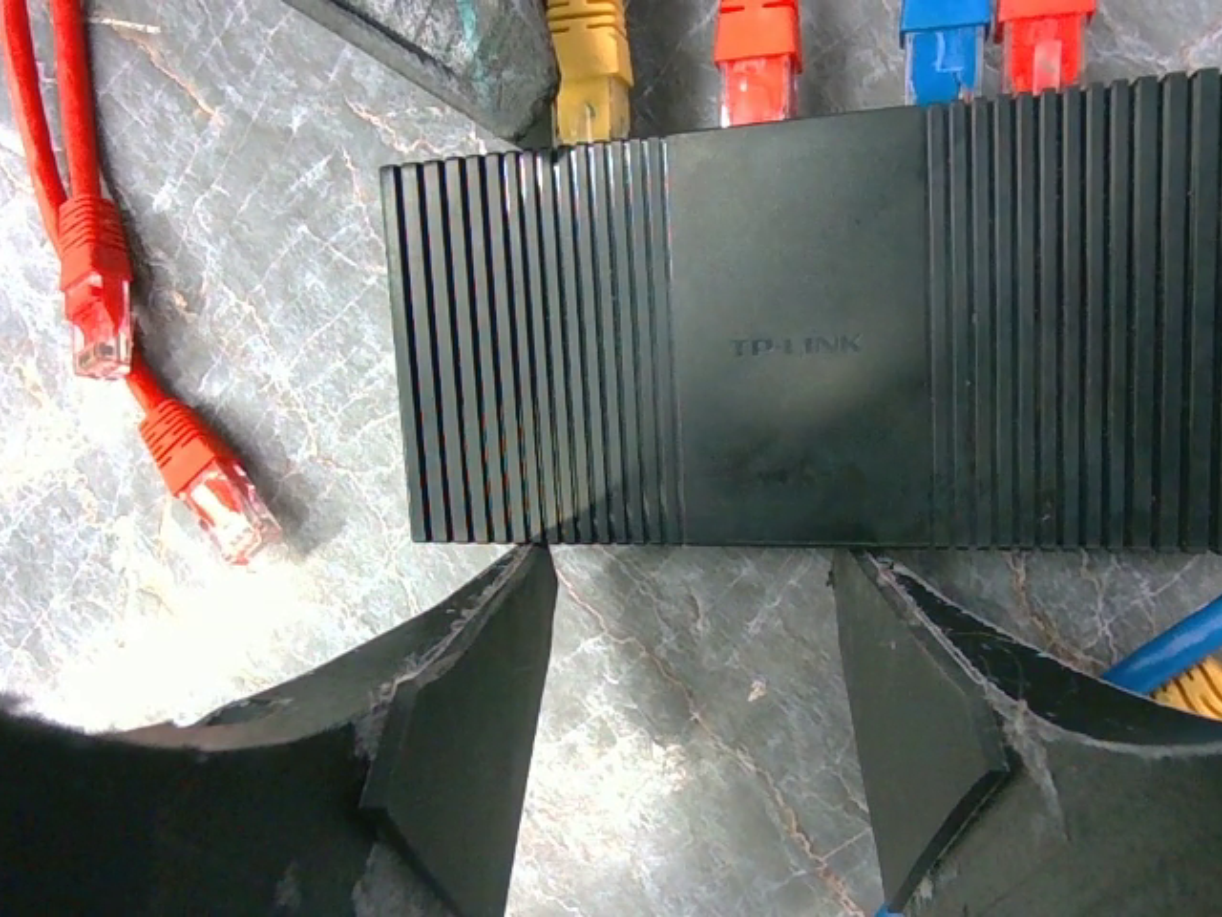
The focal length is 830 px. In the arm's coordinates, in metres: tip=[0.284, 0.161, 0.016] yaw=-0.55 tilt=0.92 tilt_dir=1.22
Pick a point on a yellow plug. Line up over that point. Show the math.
Yellow plug: pixel (585, 113)
Where the gripper would land: (693, 554)
Error right in the picture ≈ -0.015 m
Error up in the picture ≈ 0.075 m
Picture right, in the arm's axes = (cos(yaw), sin(yaw)) = (cos(-0.55), sin(-0.55)) = (0.853, -0.523)
Picture up, in the arm's axes = (-sin(yaw), cos(yaw)) = (0.523, 0.853)
Move = error right × picture right + error up × picture up = -0.015 × (0.853, -0.523) + 0.075 × (0.523, 0.853) = (0.026, 0.072) m
Goal = tip + move = (0.284, 0.161) + (0.026, 0.072) = (0.310, 0.233) m
Length of the move = √(0.026² + 0.072²) = 0.077 m
Lined up before the move (within 0.02 m)? 0.077 ≥ 0.02, so no
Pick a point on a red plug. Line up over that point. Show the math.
Red plug: pixel (203, 472)
Where the gripper would land: (693, 554)
Error right in the picture ≈ -0.112 m
Error up in the picture ≈ 0.015 m
Picture right, in the arm's axes = (cos(yaw), sin(yaw)) = (cos(-0.55), sin(-0.55)) = (0.853, -0.523)
Picture up, in the arm's axes = (-sin(yaw), cos(yaw)) = (0.523, 0.853)
Move = error right × picture right + error up × picture up = -0.112 × (0.853, -0.523) + 0.015 × (0.523, 0.853) = (-0.088, 0.071) m
Goal = tip + move = (0.284, 0.161) + (-0.088, 0.071) = (0.196, 0.232) m
Length of the move = √((-0.088)² + 0.071²) = 0.113 m
Lined up before the move (within 0.02 m)? 0.113 ≥ 0.02, so no
